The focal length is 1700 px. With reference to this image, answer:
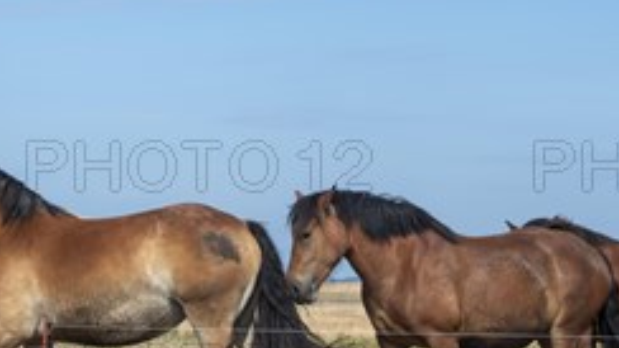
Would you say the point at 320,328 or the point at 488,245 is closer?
the point at 488,245

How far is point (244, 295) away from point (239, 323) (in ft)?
0.83

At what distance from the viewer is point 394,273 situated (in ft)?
43.5

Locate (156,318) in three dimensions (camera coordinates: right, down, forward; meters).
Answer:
(-1.21, 1.14, 13.39)

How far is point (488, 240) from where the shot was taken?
13664mm

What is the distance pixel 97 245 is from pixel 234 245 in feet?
3.69

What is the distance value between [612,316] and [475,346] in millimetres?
1399

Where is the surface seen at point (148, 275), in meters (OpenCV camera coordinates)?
(-1.26, 0.80, 13.27)

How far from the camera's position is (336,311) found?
4791cm

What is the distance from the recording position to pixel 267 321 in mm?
13353

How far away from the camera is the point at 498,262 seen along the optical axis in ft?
44.0

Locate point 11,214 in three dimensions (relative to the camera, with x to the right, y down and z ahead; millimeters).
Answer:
(-2461, 336, 13948)

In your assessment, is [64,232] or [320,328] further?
[320,328]

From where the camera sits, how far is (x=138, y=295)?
43.7 feet

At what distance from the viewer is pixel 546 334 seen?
1365 centimetres

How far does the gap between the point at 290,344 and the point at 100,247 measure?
1.70 metres

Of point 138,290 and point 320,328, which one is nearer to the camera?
point 138,290

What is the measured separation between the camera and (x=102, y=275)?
13.4m

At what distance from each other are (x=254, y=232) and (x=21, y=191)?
204cm

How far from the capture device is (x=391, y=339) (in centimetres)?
1337

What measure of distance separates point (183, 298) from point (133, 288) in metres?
0.41
